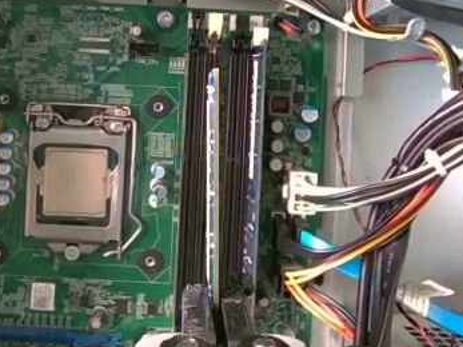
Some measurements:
- the processor socket @ [82, 143] z distance from camera: 25.4 cm
- the processor socket @ [82, 143] width estimate: 4.9 cm
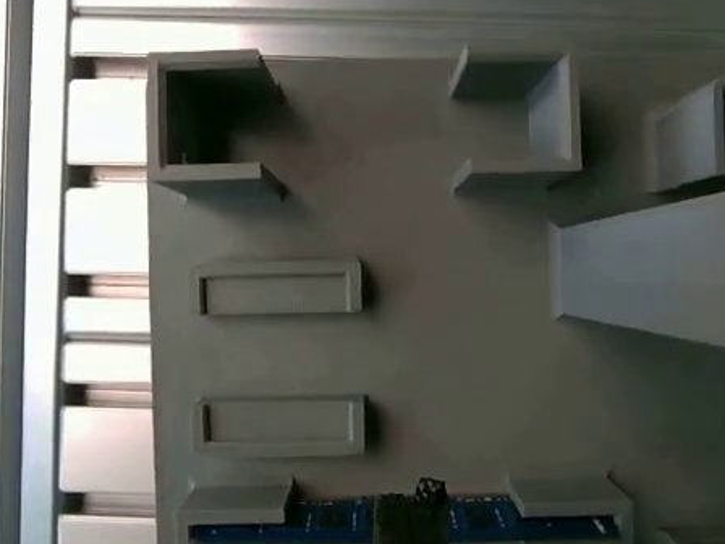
- the slotted grey block @ [298, 426] z distance from camera: 21.5 cm
- the slotted grey block @ [298, 426] width estimate: 2.0 cm
